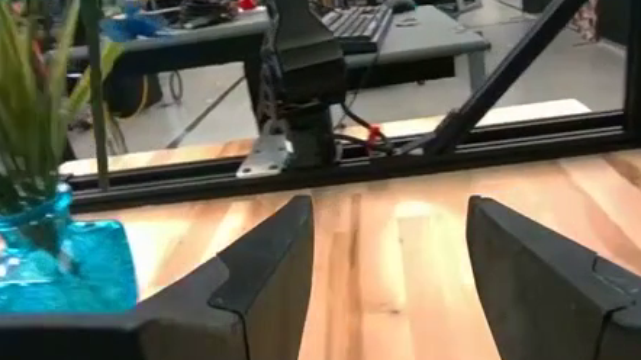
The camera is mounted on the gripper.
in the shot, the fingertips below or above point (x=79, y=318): above
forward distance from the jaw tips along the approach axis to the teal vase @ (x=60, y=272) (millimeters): 133
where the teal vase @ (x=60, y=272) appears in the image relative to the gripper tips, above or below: below
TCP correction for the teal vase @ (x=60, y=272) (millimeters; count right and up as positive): [-181, -115]
